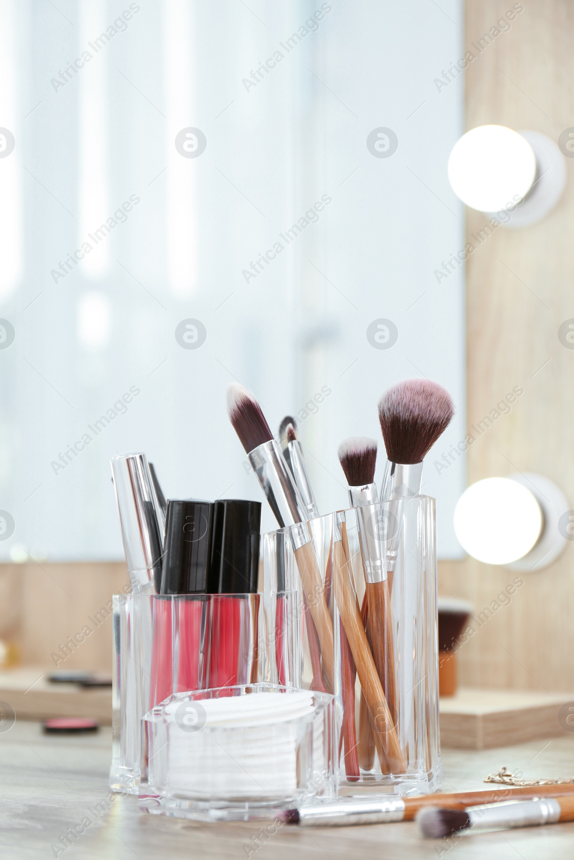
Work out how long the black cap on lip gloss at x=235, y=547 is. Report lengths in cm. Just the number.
3.6
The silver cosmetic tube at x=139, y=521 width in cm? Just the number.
1.7
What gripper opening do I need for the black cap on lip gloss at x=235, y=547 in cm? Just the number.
1.7
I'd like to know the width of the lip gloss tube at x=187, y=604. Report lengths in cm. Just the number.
1.9
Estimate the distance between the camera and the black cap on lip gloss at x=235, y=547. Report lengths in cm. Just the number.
50.5
